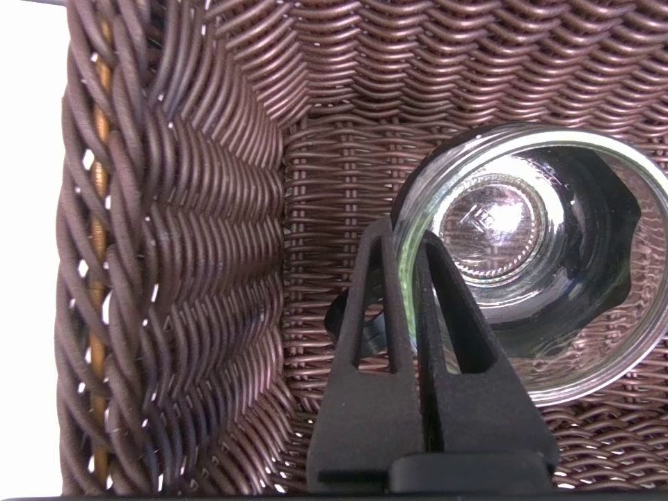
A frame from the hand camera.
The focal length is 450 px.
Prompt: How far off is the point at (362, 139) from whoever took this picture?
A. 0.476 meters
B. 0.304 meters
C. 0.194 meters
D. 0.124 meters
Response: C. 0.194 meters

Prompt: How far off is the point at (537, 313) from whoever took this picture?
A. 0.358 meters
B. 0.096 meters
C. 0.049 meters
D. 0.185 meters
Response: D. 0.185 meters

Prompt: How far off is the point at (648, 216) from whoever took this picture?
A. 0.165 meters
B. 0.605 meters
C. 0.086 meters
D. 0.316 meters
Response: A. 0.165 meters

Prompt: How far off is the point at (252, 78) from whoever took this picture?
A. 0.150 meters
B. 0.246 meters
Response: A. 0.150 meters

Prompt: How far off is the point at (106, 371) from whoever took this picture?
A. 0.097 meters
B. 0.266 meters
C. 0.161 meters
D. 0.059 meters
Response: A. 0.097 meters

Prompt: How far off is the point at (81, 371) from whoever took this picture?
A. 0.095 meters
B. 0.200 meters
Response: A. 0.095 meters

